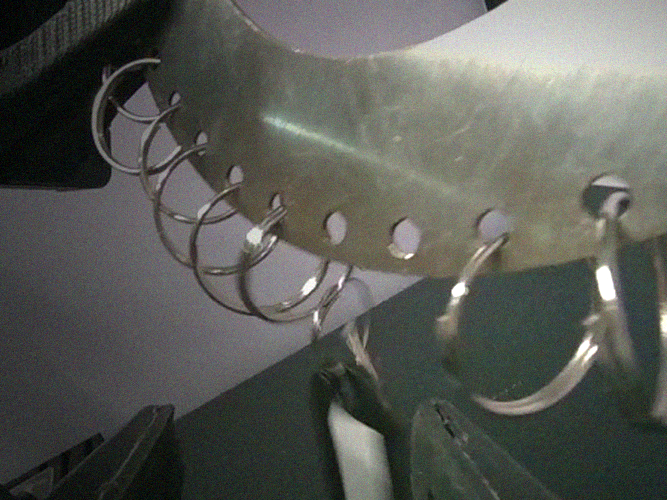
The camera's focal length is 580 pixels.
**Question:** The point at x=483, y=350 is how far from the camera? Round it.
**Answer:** 59 cm.

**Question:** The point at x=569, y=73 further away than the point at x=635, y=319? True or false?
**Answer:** False.

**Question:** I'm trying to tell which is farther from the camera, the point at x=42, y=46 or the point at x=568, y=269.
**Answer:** The point at x=568, y=269.

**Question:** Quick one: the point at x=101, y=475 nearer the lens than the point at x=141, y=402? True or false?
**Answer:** True.

